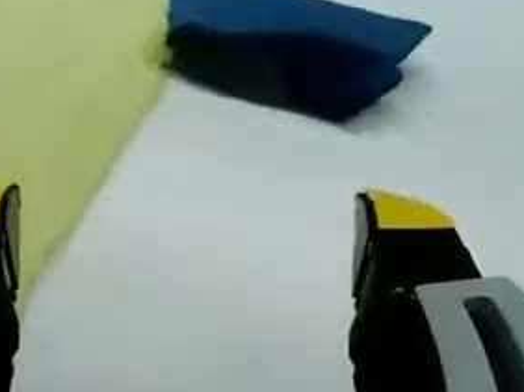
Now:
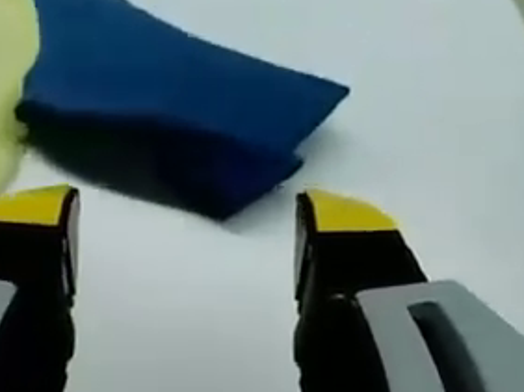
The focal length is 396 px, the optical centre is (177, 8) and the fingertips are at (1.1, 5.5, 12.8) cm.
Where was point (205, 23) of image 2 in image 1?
out of view
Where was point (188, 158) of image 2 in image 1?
[312, 75]
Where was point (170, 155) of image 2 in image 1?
[297, 73]
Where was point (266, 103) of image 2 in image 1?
[368, 36]
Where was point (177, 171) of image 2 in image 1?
[303, 87]
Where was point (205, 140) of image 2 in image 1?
[326, 58]
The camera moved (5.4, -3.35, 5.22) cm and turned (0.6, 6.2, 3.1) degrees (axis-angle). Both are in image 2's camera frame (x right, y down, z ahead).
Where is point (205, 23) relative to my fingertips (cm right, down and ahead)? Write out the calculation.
Same point in image 1: out of view, so can't triangulate
Depth by eye ≈ 29.8 cm
Right of the camera = (x - centre x) * depth / focal length = (205 - 177) * 29.8 / 396 = 2.1 cm
Down from the camera = (y - centre y) * depth / focal length = (23 - 8) * 29.8 / 396 = 1.1 cm
Offset = (right, down, depth) - fingertips = (2.1, 1.1, 29.8) - (1.1, 5.5, 12.8) = (1.0, -4.4, 17.0) cm
Is that point where the fingertips would close? no
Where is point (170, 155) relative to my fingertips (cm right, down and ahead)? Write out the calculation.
Same point in image 1: (297, 73)
Lens distortion: too large to triangulate
Depth by eye ≈ 18.4 cm
Right of the camera ≈ -0.4 cm
Down from the camera ≈ 7.2 cm
Offset = (right, down, depth) - fingertips = (-0.4, 7.2, 18.4) - (1.1, 5.5, 12.8) = (-1.5, 1.7, 5.6) cm
Is that point where the fingertips would close? no
